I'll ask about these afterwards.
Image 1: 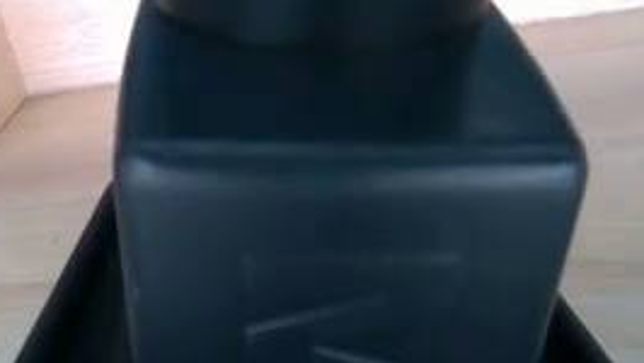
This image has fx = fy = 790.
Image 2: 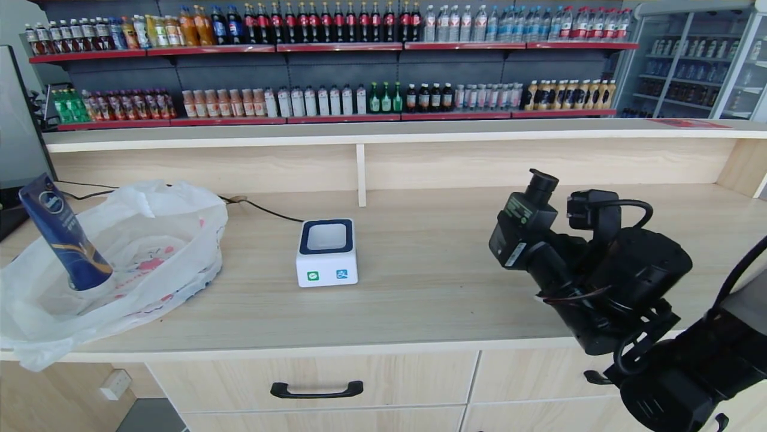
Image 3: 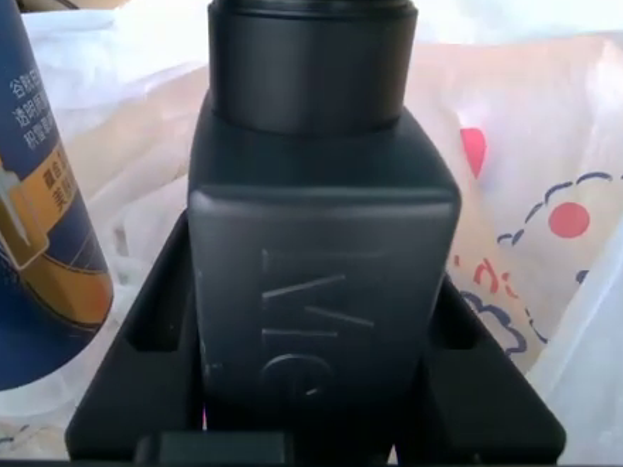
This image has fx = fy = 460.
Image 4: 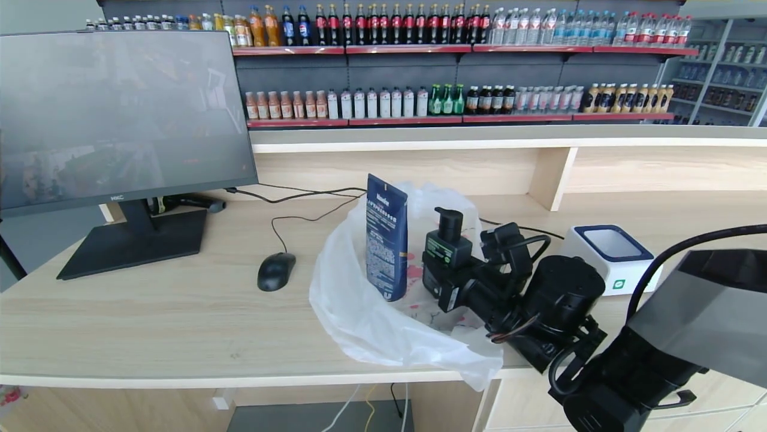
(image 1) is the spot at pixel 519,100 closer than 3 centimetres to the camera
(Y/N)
N
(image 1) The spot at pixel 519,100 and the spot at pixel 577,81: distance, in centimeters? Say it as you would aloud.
thirty-three centimetres
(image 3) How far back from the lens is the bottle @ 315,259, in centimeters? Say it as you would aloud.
six centimetres
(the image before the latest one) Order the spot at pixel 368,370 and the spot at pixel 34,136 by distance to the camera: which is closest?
the spot at pixel 368,370
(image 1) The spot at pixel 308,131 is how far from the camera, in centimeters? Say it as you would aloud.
six centimetres
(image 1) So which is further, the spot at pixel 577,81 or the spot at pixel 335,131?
the spot at pixel 577,81
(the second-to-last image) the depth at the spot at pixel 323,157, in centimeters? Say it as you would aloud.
six centimetres
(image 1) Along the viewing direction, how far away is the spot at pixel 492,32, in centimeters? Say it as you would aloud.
eight centimetres
